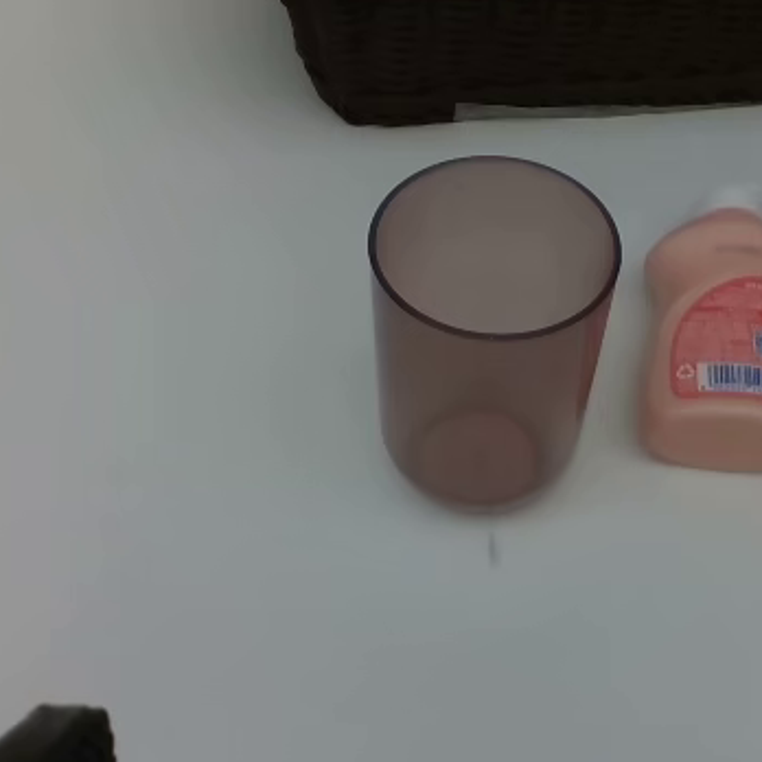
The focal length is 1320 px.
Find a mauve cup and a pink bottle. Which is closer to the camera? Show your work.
Mauve cup: at (493, 250), depth ≈ 37.6 cm
Pink bottle: at (725, 399), depth ≈ 41.5 cm
Comparison: 37.6 < 41.5
Closer: mauve cup
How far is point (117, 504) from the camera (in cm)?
41.7
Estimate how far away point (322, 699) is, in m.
0.381
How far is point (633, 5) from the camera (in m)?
0.484
